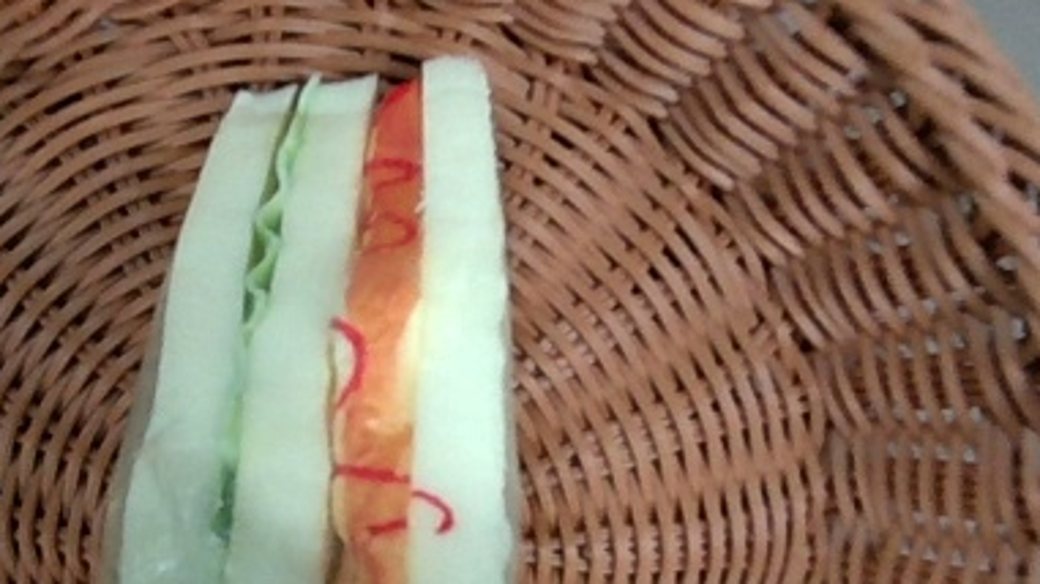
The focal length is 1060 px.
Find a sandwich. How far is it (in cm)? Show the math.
Pixel: (320, 552)
Edges: (118, 504), (516, 526)
Size in pixels = sqrt((516 - 118)**2 + (526 - 504)**2) = 399 px
Real size ~ 5.2 cm
Distance = focal length * real size / size in pixels = 1060 * 5.2 / 399 = 13.8 cm
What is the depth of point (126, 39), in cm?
19.6
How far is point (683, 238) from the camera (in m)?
0.204
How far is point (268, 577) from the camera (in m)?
0.130
